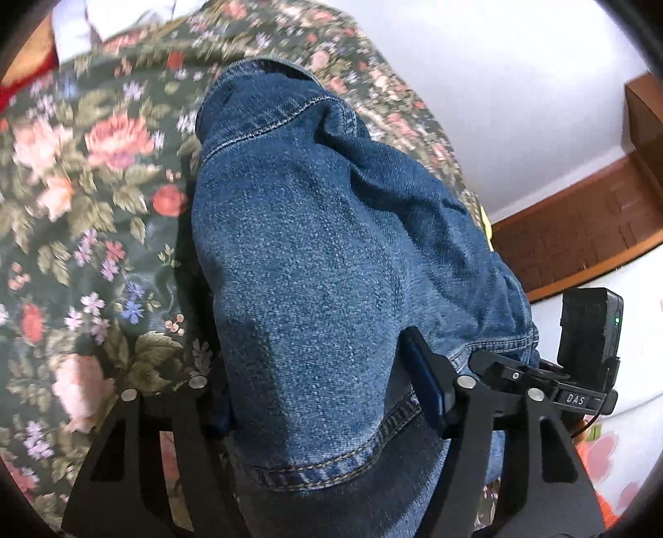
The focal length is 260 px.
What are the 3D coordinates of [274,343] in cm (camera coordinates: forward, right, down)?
(7.0, -1.7, 2.2)

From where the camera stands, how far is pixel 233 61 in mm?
209

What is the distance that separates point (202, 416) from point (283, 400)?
0.092 ft

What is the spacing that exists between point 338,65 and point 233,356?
50.4cm

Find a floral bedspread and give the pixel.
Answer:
[83, 174]

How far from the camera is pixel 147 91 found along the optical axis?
145 millimetres

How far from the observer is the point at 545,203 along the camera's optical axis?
1.582m

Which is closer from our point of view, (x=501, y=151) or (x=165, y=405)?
(x=165, y=405)

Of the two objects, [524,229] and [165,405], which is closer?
[165,405]

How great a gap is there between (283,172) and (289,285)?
4.3cm

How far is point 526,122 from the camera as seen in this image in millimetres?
1092

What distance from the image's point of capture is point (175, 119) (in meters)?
0.168

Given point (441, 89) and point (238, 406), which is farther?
point (441, 89)

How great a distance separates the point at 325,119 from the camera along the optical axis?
10.6cm

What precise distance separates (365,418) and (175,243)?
0.150m

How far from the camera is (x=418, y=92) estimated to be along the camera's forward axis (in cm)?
113.5

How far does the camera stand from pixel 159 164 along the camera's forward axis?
0.158m

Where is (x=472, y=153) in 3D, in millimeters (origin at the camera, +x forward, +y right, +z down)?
(1461, 977, -795)
